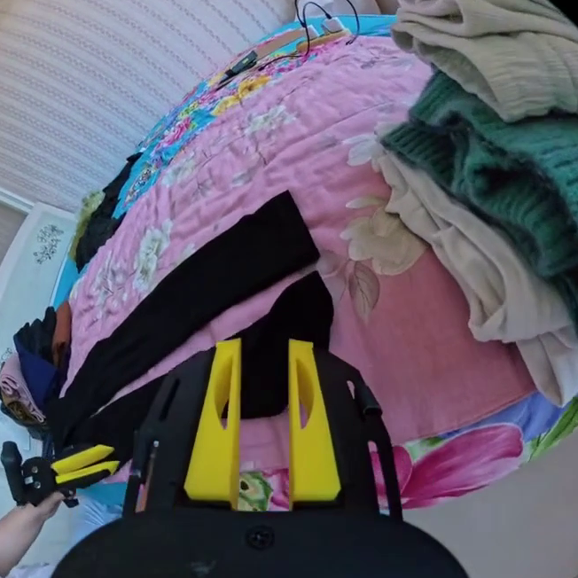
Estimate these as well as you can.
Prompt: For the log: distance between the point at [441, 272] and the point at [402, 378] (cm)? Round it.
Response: 9

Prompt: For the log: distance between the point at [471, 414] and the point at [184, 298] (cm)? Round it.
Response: 33

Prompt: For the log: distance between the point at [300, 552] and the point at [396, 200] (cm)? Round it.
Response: 25

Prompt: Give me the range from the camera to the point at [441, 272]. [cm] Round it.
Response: 18

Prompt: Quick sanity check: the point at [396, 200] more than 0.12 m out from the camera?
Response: yes

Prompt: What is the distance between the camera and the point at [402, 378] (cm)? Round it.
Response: 16

